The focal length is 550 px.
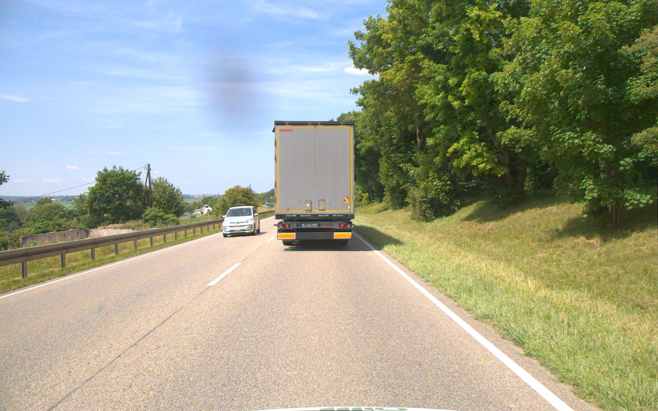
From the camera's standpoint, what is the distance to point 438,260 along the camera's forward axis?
13.7 metres

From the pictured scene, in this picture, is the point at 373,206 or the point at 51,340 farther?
the point at 373,206

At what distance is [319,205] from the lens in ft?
56.0

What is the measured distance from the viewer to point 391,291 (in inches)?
379

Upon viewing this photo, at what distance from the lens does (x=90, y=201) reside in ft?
229

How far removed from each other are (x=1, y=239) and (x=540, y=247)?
1986 inches

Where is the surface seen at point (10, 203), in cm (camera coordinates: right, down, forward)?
(-1579, 6, 2695)

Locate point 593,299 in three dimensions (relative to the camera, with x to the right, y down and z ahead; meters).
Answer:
(4.39, 1.58, 9.40)

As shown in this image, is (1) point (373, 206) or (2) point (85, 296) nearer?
(2) point (85, 296)

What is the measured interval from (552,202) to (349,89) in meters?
19.8

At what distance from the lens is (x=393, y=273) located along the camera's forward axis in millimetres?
12166

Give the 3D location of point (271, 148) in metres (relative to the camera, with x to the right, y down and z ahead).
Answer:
(-1.93, -1.57, 16.97)

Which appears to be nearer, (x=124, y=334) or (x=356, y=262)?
(x=124, y=334)

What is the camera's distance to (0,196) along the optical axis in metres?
26.0

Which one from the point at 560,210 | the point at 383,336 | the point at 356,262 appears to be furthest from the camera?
the point at 560,210

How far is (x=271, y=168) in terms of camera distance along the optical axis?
1694 cm

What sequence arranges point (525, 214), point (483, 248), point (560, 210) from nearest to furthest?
1. point (483, 248)
2. point (560, 210)
3. point (525, 214)

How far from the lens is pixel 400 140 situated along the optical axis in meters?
49.0

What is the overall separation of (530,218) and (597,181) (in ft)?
25.9

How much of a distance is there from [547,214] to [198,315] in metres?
18.9

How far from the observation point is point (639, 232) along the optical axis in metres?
15.4

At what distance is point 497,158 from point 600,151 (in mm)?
11102

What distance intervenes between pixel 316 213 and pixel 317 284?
654 cm
